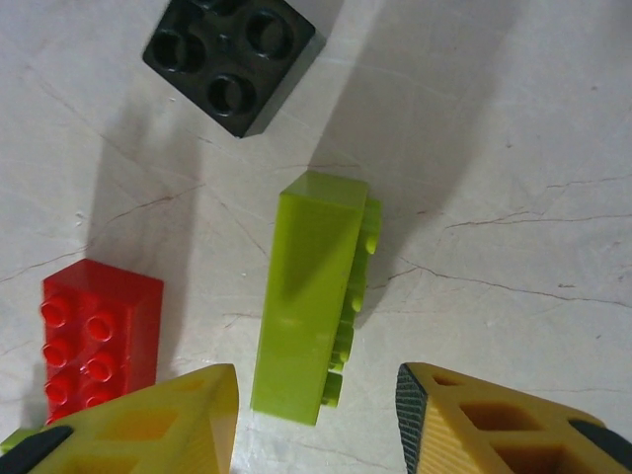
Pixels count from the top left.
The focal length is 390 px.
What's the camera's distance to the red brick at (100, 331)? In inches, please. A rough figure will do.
5
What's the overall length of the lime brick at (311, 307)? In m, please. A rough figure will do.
0.07
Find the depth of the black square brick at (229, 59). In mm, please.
91
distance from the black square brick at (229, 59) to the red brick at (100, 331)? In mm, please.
90
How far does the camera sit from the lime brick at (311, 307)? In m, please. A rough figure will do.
0.09
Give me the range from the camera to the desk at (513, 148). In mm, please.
104
